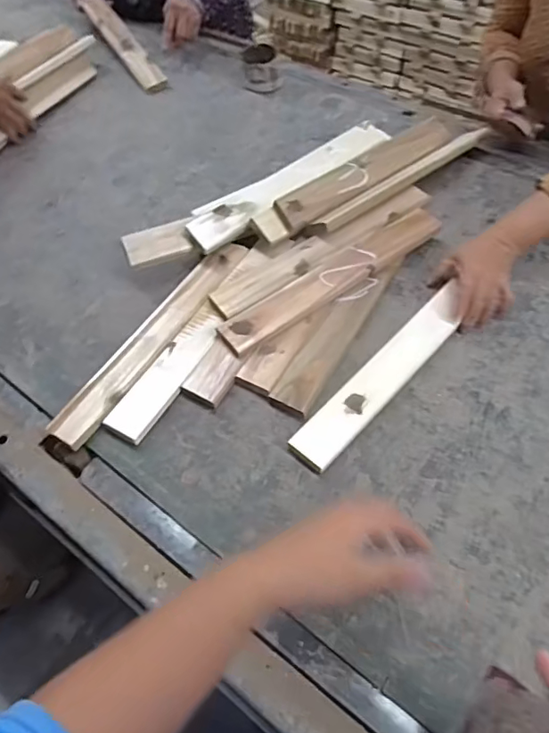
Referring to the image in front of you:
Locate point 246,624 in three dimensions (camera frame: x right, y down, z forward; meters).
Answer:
(-0.020, 0.180, 0.369)

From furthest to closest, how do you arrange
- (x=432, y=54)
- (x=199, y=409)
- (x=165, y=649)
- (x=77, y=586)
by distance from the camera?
(x=432, y=54) → (x=77, y=586) → (x=199, y=409) → (x=165, y=649)

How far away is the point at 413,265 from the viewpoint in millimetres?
753

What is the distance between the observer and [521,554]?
0.530 m

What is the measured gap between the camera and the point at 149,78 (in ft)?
3.568

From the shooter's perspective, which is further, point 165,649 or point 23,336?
point 23,336

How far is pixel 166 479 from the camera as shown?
23.10 inches

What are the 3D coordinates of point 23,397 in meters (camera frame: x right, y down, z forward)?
(-0.317, 0.039, 0.670)

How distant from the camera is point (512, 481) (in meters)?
0.574

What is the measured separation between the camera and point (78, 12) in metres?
1.221

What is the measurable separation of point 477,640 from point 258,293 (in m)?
0.458

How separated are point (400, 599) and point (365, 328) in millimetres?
329

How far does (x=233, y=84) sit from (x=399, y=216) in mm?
549

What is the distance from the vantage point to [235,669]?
482mm

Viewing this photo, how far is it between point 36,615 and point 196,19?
4.577ft

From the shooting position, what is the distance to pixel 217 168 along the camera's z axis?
93.1 cm

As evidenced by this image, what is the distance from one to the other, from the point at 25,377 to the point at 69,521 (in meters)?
0.217

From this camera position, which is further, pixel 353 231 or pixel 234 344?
pixel 353 231

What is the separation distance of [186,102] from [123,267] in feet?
1.625

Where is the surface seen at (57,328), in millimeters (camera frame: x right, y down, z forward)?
(-300, -52, 732)

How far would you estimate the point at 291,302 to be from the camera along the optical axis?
696 millimetres

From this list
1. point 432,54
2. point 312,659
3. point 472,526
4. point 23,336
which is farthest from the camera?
point 432,54

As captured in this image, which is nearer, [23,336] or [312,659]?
[312,659]
